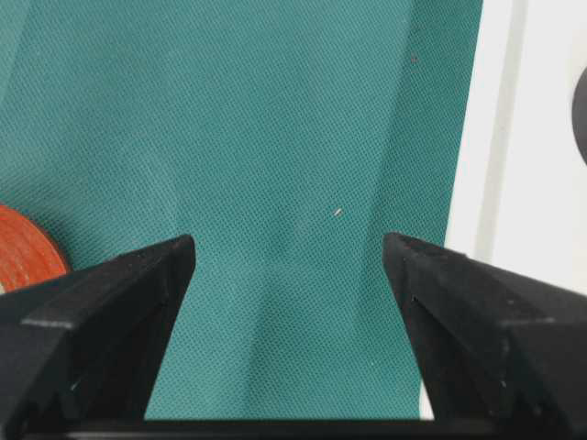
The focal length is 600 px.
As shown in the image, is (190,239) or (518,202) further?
(518,202)

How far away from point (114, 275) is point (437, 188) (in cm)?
16.1

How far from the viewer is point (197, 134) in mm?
221

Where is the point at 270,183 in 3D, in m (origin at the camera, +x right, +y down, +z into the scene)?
(-0.008, -0.017, 0.226)

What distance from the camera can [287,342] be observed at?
0.224 metres

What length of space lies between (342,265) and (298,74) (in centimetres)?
7.6

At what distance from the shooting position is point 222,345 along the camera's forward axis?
21.8cm

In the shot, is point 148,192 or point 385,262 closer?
point 385,262

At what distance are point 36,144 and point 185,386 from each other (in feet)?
0.328

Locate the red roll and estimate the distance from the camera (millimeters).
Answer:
(23, 248), 187 millimeters

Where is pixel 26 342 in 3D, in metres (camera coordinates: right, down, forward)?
(-0.037, 0.016, 0.083)

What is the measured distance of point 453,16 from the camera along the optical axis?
0.820ft

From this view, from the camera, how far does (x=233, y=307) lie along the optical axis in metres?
0.220

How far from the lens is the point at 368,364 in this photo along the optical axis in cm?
23.1

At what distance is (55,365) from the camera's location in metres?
0.084

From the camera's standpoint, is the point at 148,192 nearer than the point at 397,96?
Yes

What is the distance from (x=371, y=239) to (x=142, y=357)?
0.420 feet

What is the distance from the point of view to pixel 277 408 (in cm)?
22.1
